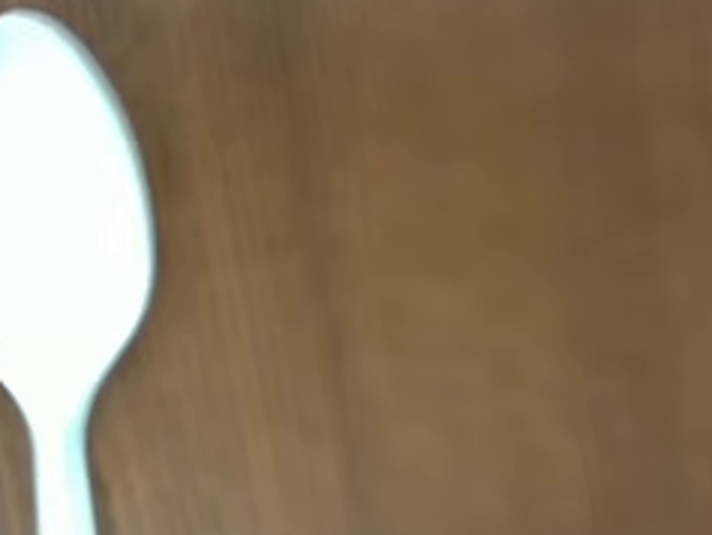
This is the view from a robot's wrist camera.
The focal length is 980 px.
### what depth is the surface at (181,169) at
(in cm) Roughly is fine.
The depth is 17 centimeters.

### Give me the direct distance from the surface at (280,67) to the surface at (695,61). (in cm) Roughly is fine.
Somewhere around 8 centimeters.

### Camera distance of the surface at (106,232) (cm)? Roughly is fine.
That's 16 centimeters.

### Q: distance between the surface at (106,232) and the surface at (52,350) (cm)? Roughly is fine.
2 centimeters or so.

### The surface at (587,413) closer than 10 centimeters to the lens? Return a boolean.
False

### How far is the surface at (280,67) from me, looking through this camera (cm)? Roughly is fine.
It's 17 centimeters away.

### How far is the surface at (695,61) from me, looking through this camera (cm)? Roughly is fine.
Estimated at 20 centimeters.

